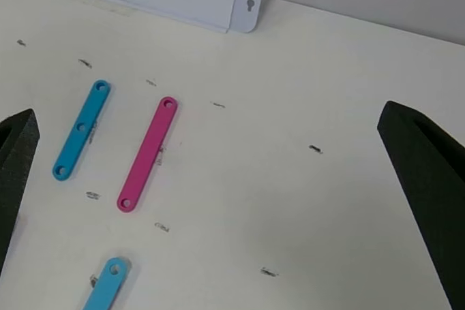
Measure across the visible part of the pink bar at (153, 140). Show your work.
Physical size ≈ 12.9 cm
Edge pixels: (123, 211), (171, 98)
Apparent size = √((171 − 123)² + (211 − 98)²) = 123 px
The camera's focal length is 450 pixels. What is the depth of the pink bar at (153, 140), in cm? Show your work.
Depth = focal length × physical size ÷ apparent size = 450 × 12.9 ÷ 123 = 47.2 cm
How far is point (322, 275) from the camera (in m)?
0.38
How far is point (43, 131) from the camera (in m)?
0.48
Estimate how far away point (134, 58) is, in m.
0.50
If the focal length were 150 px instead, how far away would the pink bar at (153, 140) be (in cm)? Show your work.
Depth = focal length × physical size ÷ apparent size = 150 × 12.9 ÷ 123 = 15.7 cm
